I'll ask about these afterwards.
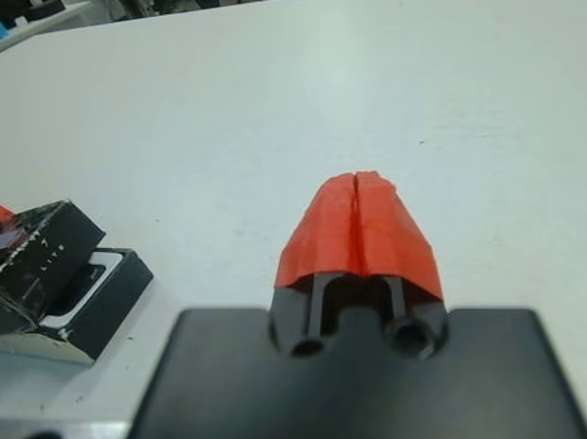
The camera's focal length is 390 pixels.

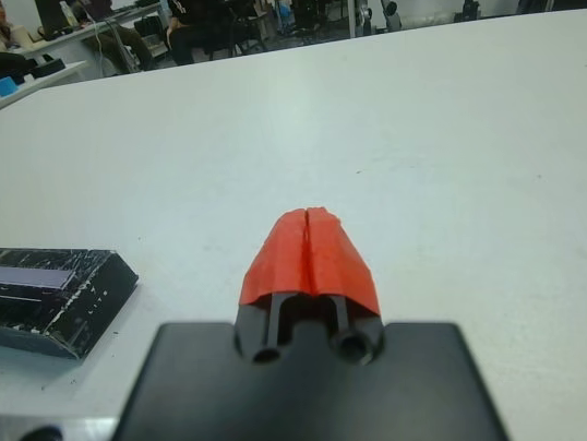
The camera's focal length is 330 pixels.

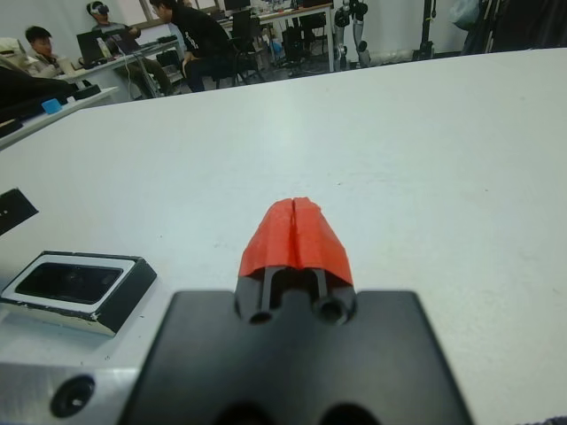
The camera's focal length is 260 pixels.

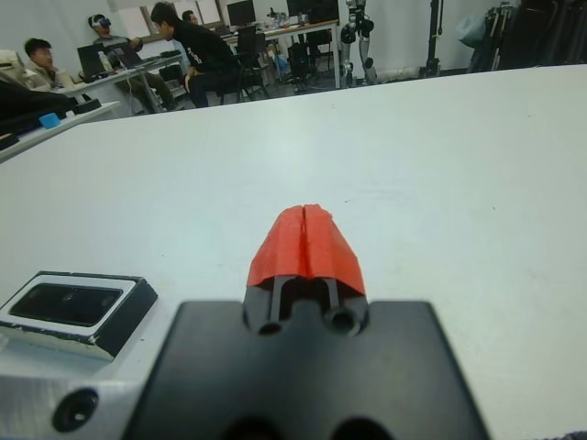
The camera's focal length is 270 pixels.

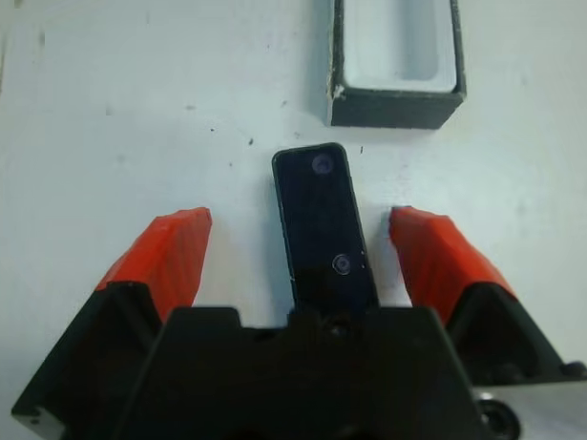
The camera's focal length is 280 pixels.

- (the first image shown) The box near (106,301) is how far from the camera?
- 18.9 centimetres.
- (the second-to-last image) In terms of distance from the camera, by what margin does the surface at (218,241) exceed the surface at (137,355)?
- 8.0 centimetres.
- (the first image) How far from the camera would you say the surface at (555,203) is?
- 17.2 centimetres.
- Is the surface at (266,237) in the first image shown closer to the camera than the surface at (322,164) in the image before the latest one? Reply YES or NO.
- YES.
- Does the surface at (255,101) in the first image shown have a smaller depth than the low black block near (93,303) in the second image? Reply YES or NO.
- NO.
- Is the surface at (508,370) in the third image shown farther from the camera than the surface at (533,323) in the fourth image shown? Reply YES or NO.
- NO.
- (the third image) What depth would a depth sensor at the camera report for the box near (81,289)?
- 17.6 centimetres.
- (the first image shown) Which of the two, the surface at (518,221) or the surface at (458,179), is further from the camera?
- The surface at (458,179).
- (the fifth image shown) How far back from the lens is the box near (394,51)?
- 14.1 centimetres.
